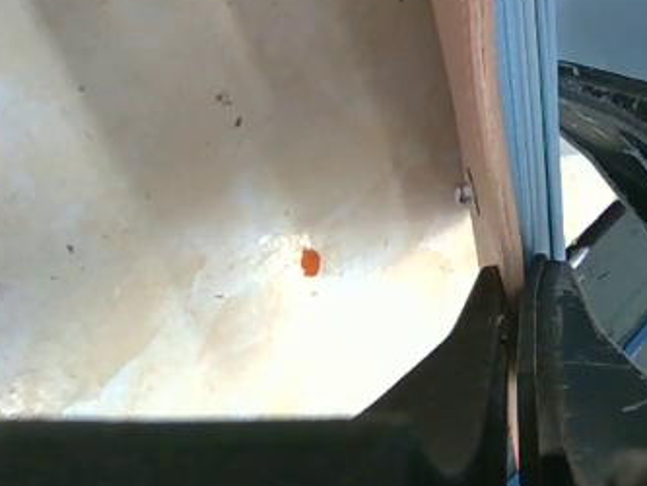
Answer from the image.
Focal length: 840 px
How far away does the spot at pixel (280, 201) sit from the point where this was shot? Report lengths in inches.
7.0 in
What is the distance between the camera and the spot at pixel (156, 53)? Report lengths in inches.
5.9 in
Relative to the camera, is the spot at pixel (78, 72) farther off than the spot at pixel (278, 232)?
No
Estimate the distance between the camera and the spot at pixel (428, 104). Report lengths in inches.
7.6 in
